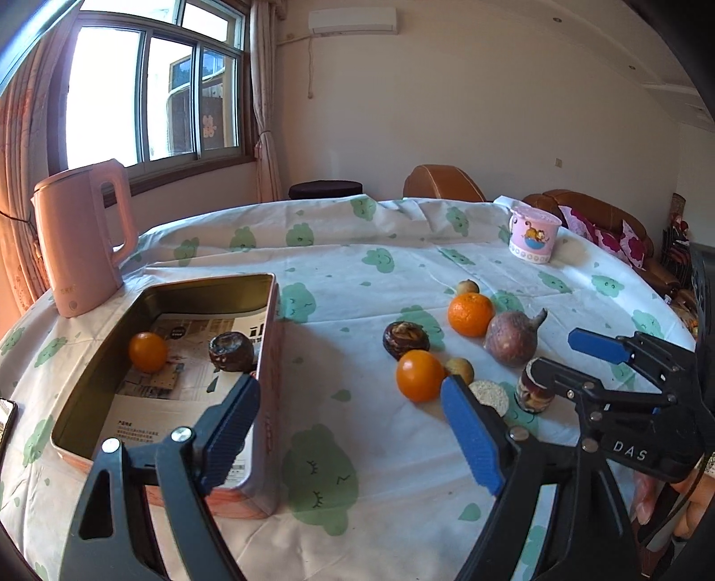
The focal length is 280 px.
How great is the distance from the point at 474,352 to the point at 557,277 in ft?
0.93

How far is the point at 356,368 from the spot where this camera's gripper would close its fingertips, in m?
0.08

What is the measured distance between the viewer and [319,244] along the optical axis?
0.42m

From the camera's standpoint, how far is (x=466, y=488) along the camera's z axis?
0.12m

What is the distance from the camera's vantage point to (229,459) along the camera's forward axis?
7.3cm

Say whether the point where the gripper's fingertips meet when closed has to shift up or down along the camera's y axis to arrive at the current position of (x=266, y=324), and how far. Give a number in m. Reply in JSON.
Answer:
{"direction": "up", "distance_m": 0.022}

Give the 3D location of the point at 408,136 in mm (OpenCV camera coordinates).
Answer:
(530, -1527, 2085)

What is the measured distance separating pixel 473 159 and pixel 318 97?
1538 millimetres

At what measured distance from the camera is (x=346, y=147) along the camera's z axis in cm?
220.9

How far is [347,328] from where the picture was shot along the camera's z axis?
0.25 m

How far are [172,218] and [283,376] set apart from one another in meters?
1.50

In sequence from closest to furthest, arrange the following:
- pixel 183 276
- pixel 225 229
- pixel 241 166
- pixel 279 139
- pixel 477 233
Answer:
pixel 183 276 → pixel 225 229 → pixel 477 233 → pixel 241 166 → pixel 279 139

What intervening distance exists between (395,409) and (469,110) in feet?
8.88

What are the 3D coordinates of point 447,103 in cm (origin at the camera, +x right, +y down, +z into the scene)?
(88.2, -182.0, 184.3)

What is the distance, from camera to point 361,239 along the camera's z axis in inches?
16.81

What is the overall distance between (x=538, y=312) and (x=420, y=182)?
58.92 inches

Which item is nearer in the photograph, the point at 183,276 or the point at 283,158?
the point at 183,276

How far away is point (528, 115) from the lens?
1717 mm

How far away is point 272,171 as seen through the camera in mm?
2098

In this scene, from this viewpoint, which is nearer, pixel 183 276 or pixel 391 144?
pixel 183 276

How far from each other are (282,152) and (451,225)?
91.65 inches

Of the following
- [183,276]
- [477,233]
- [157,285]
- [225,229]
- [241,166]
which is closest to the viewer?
[157,285]

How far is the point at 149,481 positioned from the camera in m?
0.05

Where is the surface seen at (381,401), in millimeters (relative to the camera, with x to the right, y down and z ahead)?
(22, 66, 181)

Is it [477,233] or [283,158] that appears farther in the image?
[283,158]

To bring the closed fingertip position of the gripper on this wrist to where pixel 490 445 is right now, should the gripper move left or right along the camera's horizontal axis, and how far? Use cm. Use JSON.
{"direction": "right", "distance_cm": 4.2}

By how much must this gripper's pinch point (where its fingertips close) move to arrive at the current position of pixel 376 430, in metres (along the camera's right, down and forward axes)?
(0.017, 0.045, 0.031)
